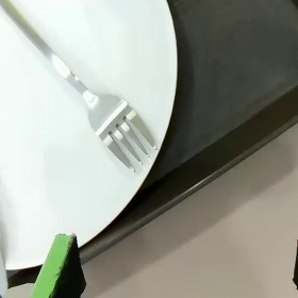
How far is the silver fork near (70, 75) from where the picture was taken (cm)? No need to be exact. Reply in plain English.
The silver fork near (70, 75) appears at a camera distance of 24 cm.
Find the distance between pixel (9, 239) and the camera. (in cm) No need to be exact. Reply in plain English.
Pixel (9, 239) is at a depth of 24 cm.
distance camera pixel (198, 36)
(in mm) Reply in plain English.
Pixel (198, 36) lies at roughly 243 mm from the camera.
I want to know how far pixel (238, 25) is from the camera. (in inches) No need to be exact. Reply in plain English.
The camera sees pixel (238, 25) at a depth of 9 in.
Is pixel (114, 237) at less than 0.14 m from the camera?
No
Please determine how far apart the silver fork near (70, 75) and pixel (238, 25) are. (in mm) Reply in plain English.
Straight-line distance, the silver fork near (70, 75) to pixel (238, 25): 114 mm.
